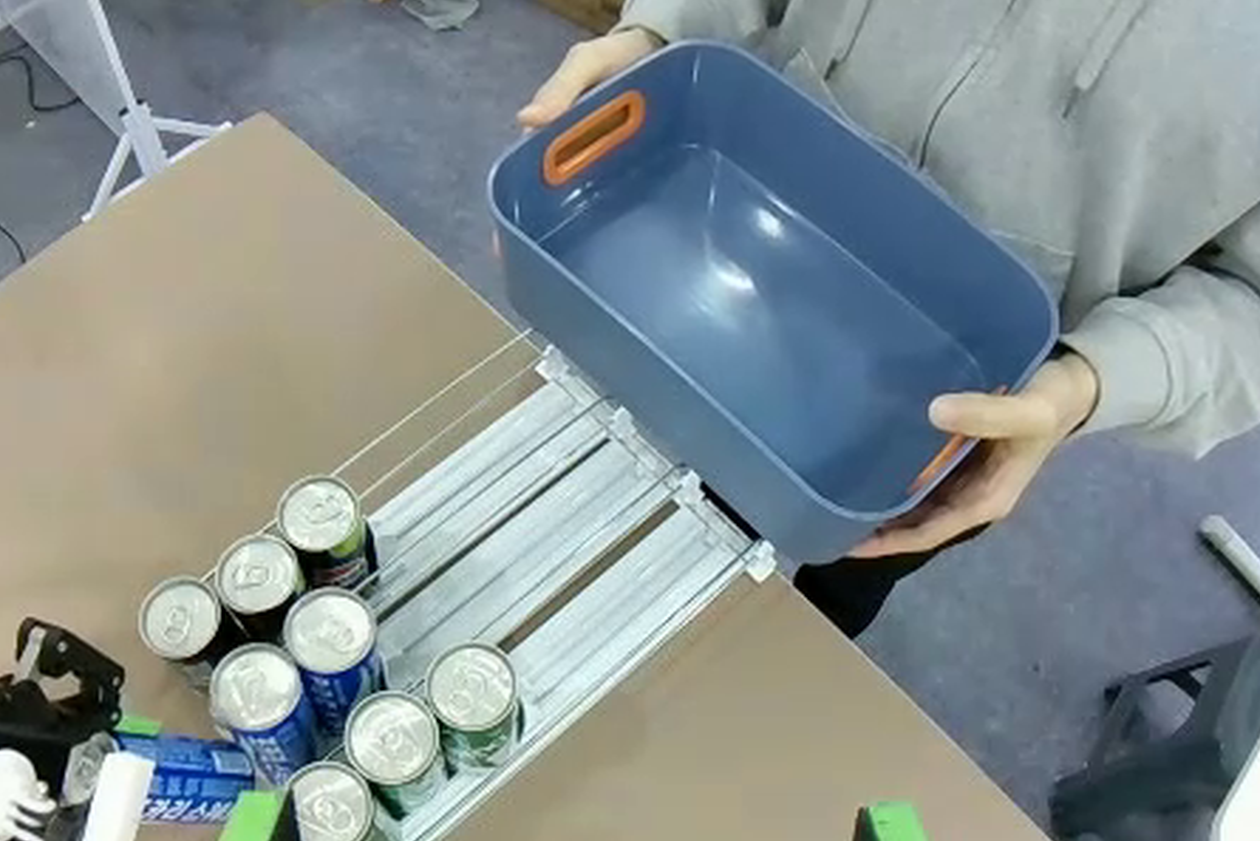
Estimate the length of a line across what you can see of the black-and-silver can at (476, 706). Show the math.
Physical size: about 4.8 cm
Edge pixels: (431, 706), (519, 706)
Size in the image = 519 - 431 = 88 px
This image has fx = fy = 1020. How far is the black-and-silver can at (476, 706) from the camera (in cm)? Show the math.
Distance from the camera = focal length * physical size / size in the image = 1020 * 4.8 / 88 = 55.6 cm
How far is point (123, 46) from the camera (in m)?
2.22
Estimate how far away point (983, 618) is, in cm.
170.4
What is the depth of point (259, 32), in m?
2.22
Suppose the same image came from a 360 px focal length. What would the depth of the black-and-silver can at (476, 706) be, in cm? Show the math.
Distance from the camera = focal length * physical size / size in the image = 360 * 4.8 / 88 = 19.6 cm
